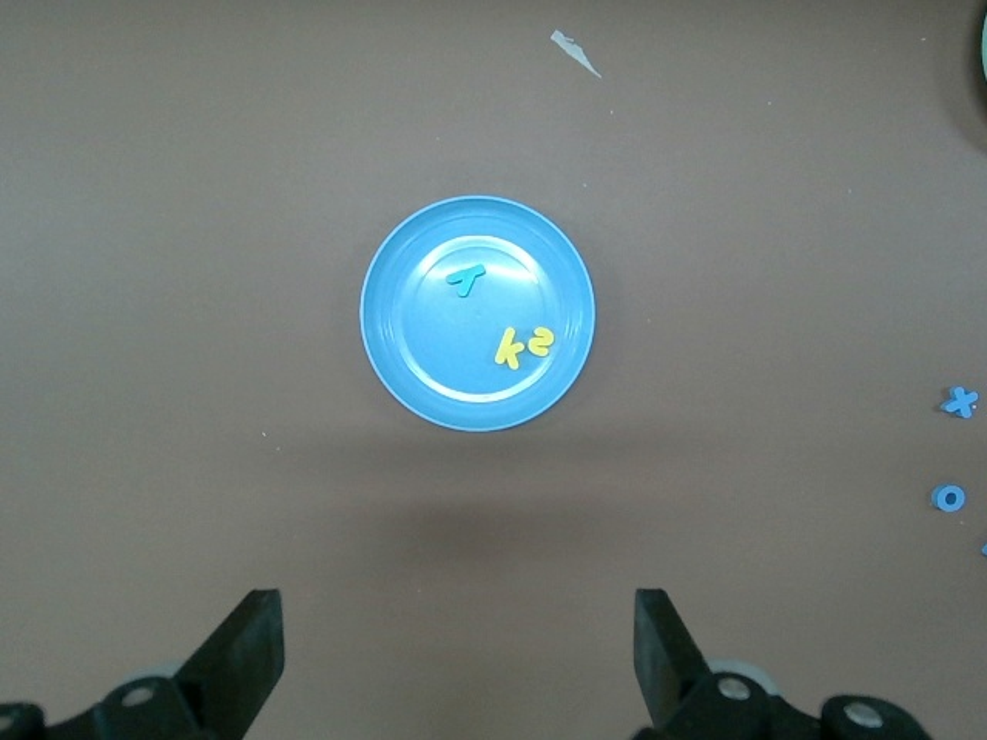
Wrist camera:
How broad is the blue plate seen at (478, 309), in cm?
19.7
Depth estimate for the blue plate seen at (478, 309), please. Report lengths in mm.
521
